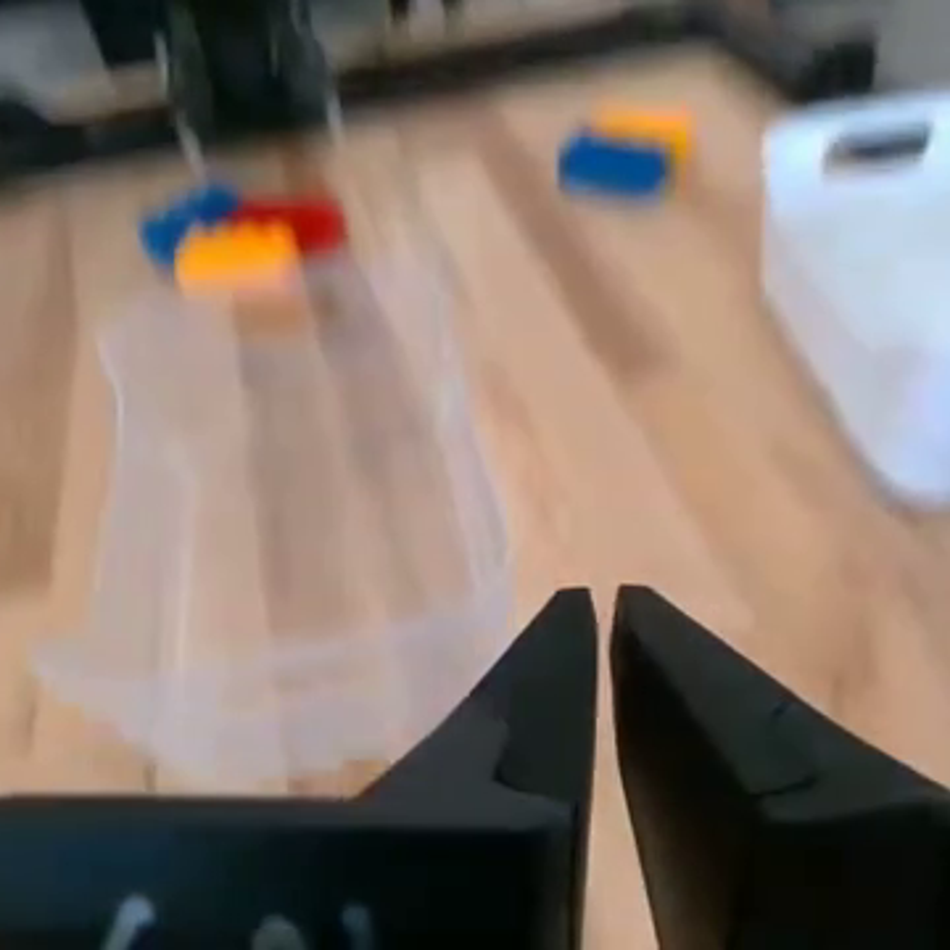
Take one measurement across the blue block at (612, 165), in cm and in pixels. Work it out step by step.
Real span: about 7.2 cm
Opposite edges: (560, 158), (669, 174)
Apparent span = sqrt((669 - 560)^2 + (174 - 158)^2) = 110 px
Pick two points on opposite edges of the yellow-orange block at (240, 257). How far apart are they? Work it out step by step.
Real span: about 7.0 cm
Opposite edges: (178, 257), (299, 257)
Apparent span = 299 - 178 = 121 px
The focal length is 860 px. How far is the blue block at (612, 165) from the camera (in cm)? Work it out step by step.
Distance = focal length * real span / apparent span = 860 * 7.2 / 110 = 56.3 cm
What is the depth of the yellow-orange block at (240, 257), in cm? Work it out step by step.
Distance = focal length * real span / apparent span = 860 * 7.0 / 121 = 49.8 cm
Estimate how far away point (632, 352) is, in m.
0.433
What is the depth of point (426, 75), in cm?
67.1
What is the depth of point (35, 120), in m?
0.607
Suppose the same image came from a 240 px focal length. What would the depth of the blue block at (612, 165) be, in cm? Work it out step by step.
Distance = focal length * real span / apparent span = 240 * 7.2 / 110 = 15.7 cm
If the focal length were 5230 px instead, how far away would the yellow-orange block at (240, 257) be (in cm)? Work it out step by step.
Distance = focal length * real span / apparent span = 5230 * 7.0 / 121 = 302.6 cm
